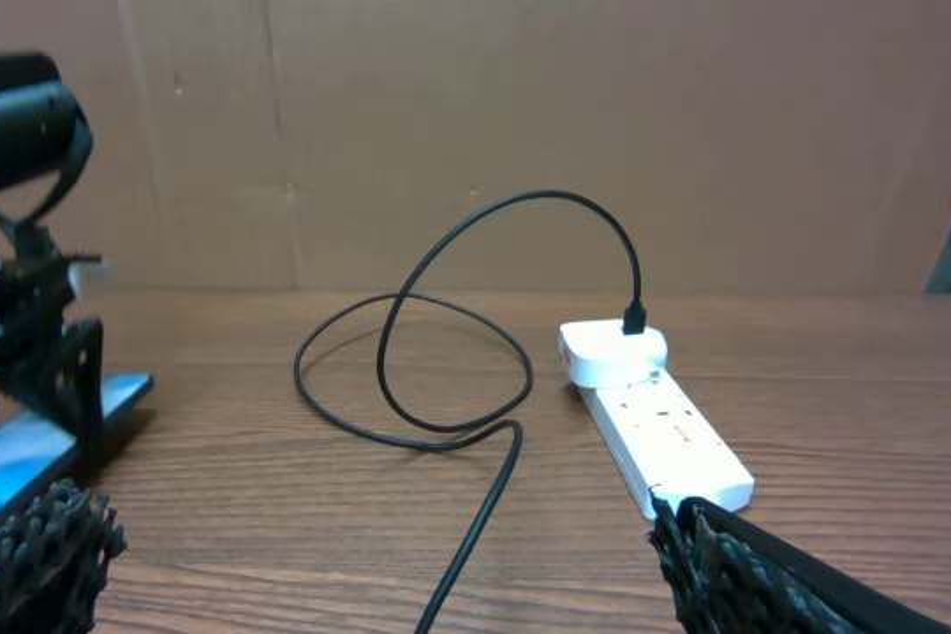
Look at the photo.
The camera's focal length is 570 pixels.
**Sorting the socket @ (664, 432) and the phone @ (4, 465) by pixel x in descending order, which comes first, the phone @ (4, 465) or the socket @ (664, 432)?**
the socket

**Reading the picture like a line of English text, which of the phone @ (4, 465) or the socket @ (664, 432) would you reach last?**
the socket

